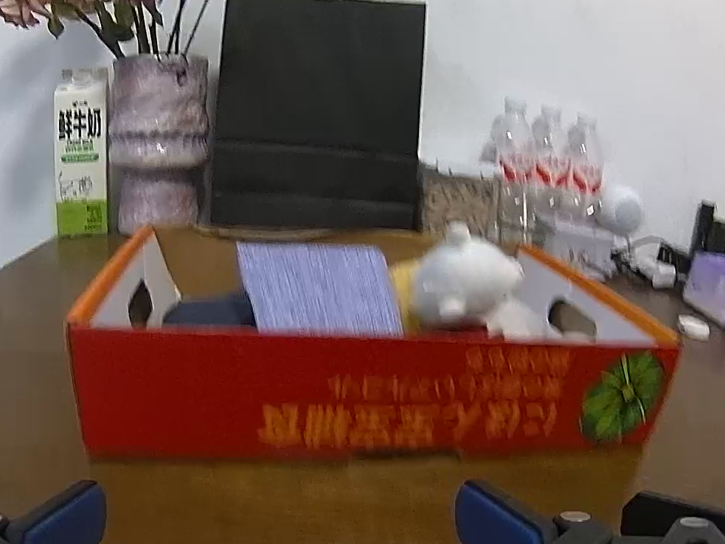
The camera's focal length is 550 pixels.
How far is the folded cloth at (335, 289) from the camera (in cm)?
34.8
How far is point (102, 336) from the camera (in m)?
0.233
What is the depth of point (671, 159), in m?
0.722
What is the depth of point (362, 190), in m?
0.668
